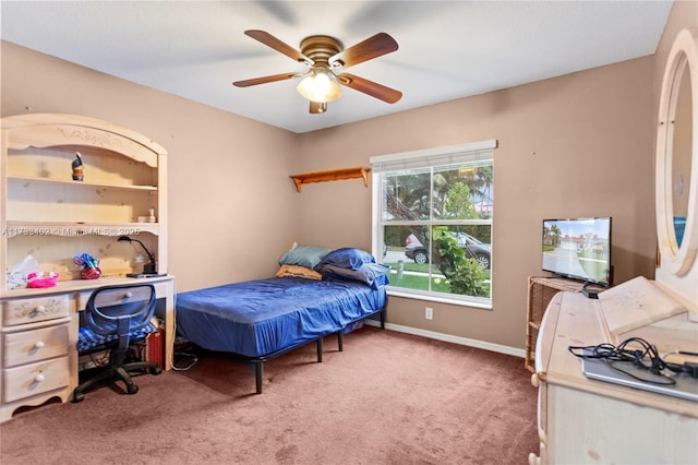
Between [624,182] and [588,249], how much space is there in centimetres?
73

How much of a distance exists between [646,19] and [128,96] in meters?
3.99

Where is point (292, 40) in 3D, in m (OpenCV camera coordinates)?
(-0.40, -1.37, 2.34)

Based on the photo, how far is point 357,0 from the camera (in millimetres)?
1908

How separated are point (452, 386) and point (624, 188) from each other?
2073 millimetres

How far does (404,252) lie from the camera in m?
4.02

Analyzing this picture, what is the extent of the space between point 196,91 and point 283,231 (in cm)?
200

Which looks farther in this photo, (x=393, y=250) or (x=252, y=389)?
(x=393, y=250)

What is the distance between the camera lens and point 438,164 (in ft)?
11.8

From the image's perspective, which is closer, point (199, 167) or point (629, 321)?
point (629, 321)

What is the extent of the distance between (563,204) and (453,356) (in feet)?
5.53

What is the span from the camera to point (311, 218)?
15.2ft

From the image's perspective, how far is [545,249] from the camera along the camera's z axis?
9.21ft

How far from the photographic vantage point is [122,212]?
2975 mm

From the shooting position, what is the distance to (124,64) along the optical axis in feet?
8.80

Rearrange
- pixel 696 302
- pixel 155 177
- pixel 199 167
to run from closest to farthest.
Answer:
pixel 696 302 → pixel 155 177 → pixel 199 167

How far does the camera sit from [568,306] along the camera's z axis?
5.66 ft

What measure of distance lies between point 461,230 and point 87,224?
11.2 feet

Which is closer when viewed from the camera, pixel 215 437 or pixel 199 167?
pixel 215 437

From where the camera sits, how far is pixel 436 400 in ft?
7.56

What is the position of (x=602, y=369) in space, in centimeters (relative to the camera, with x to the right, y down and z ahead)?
(73, 39, 94)

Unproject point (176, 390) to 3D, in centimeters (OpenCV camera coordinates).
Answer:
(-129, 118, 245)

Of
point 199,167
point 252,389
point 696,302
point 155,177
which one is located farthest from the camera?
point 199,167
